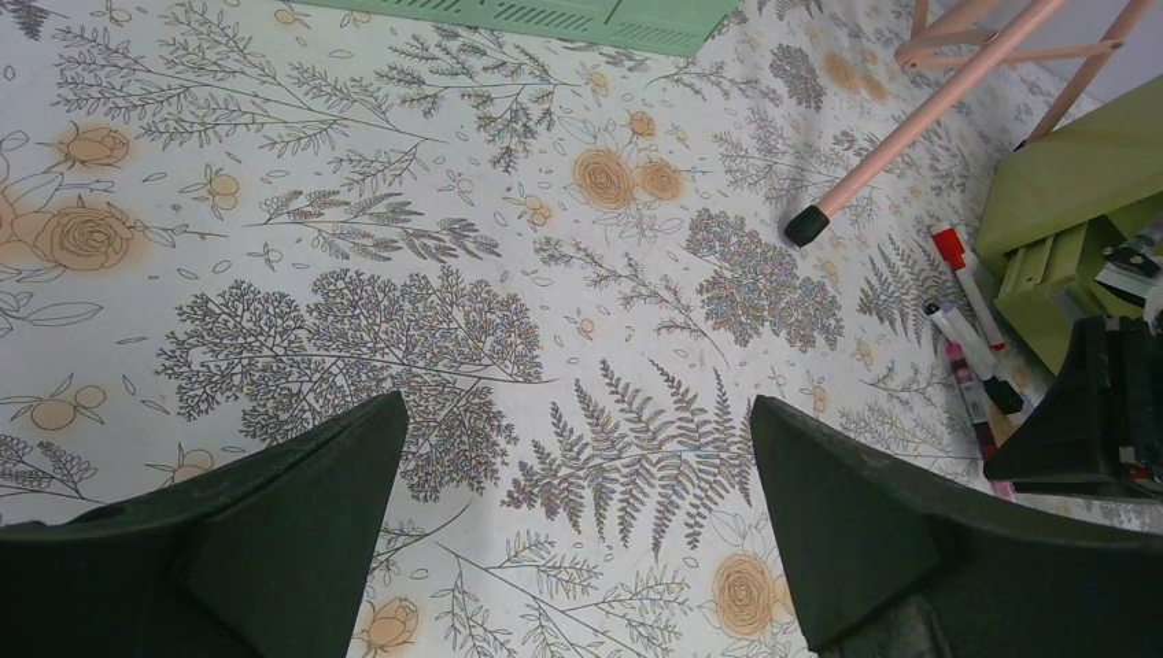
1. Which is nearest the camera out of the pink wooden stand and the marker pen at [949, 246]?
the pink wooden stand
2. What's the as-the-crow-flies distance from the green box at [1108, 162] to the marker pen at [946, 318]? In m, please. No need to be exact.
0.17 m
